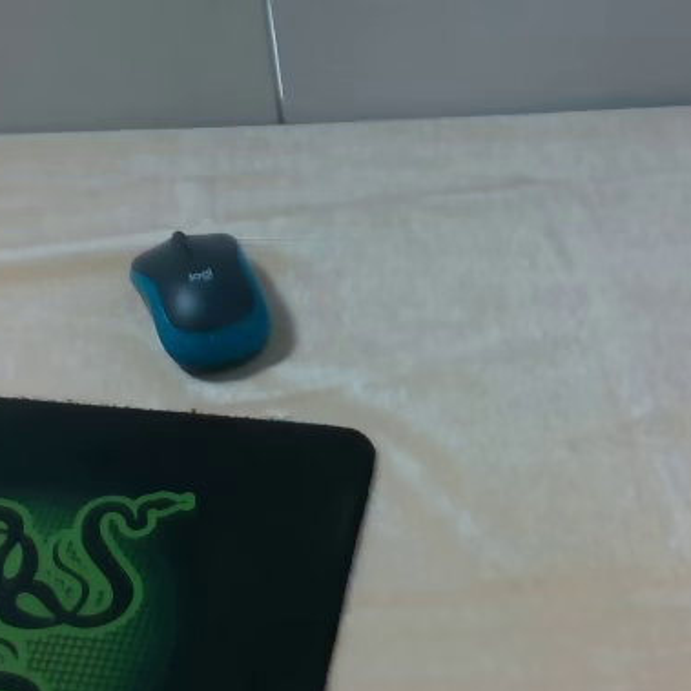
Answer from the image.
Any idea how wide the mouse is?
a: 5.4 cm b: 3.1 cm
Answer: a
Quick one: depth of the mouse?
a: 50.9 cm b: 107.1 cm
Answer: a
